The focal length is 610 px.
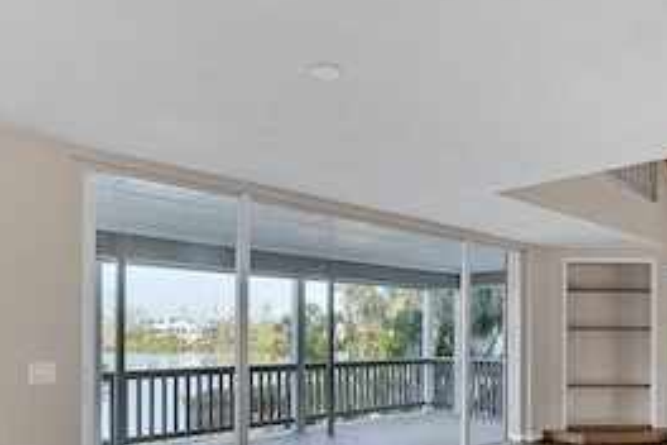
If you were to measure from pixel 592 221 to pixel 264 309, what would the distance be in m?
3.67

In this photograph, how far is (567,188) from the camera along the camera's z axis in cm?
528

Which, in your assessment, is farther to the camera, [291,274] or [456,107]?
[291,274]

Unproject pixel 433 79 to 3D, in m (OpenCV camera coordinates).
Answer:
(0.48, -0.60, 2.79)

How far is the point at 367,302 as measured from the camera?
8.57 meters

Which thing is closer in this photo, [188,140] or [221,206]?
[188,140]

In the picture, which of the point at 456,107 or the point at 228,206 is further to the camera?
the point at 228,206

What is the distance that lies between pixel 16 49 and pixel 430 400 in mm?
7730

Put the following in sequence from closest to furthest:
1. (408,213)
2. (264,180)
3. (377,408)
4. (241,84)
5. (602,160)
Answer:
(241,84) < (602,160) < (264,180) < (408,213) < (377,408)

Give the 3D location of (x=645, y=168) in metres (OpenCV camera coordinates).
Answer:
(3.49, -0.61, 6.37)

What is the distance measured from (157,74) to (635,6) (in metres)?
1.95

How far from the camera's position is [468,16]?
7.35 ft

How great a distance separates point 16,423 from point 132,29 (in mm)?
2318

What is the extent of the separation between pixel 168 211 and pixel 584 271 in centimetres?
494

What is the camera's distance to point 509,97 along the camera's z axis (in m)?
2.93

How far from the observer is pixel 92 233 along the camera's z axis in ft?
13.5

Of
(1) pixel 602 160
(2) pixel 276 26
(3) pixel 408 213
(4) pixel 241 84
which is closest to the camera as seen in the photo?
(2) pixel 276 26

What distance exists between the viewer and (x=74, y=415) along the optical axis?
3804 millimetres

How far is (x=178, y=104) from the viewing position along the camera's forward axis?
130 inches

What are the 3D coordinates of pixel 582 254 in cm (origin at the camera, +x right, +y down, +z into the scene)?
(313, 39, 713)

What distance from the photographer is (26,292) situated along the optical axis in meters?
3.78

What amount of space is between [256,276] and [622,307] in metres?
4.60

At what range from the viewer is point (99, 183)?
4.91 metres
